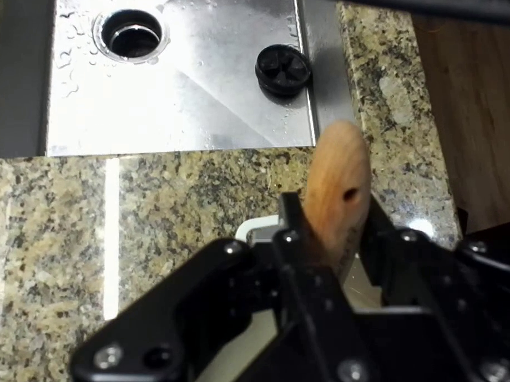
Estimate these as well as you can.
* **estimated width of the black drain stopper:** 8.7 cm.
* **the black drain stopper distance from viewpoint:** 61.8 cm.
